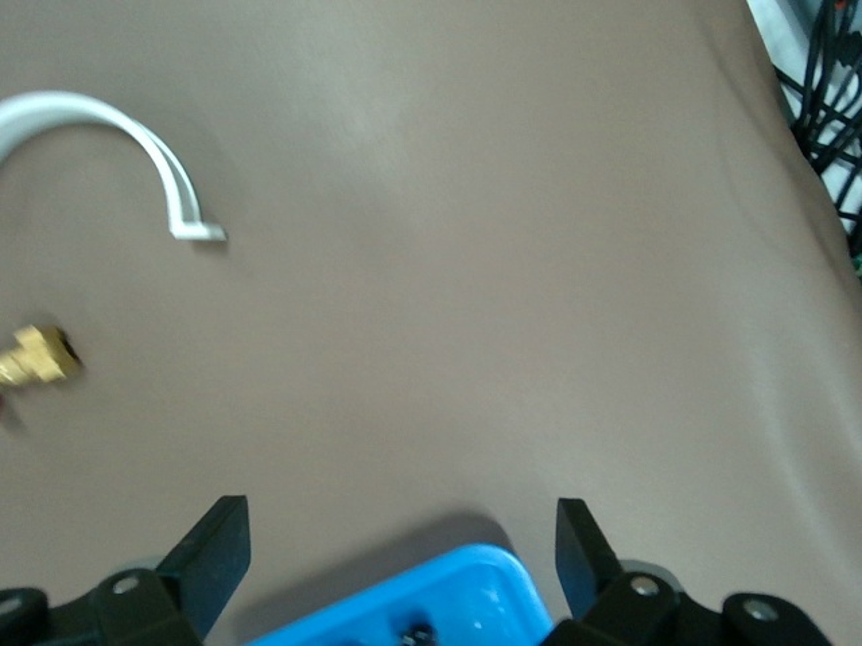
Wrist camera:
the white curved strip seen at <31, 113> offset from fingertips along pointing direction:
0.20 metres
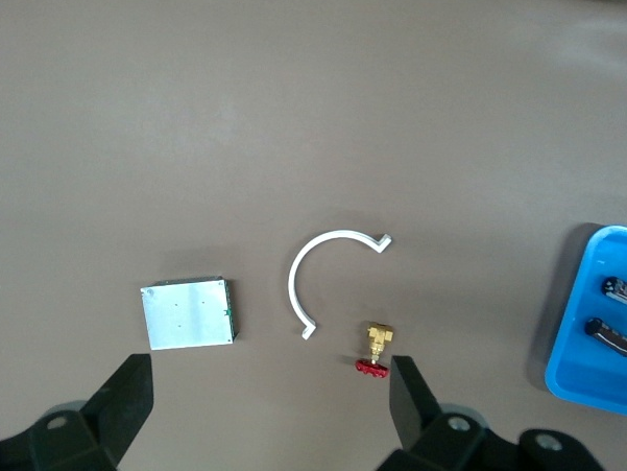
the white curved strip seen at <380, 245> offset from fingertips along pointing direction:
0.43 metres
